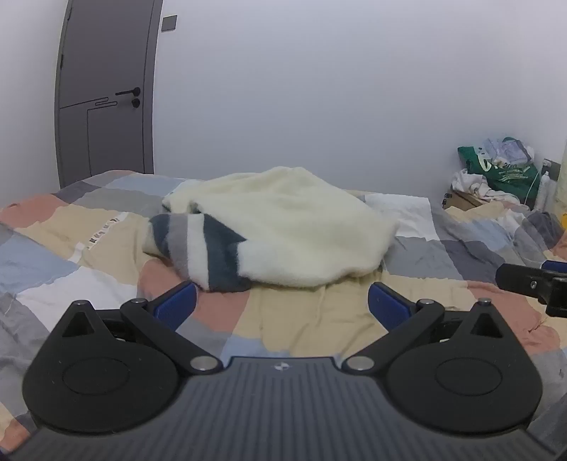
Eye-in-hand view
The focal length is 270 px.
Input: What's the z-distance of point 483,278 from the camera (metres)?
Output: It's 0.444m away.
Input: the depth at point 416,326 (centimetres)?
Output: About 7.8cm.
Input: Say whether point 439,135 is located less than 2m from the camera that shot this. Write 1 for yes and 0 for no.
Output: 1
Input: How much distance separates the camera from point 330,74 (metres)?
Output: It's roughly 1.166m from the lens.
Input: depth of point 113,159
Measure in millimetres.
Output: About 1486mm from the camera.
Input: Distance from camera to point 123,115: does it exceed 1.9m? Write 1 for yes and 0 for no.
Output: 0
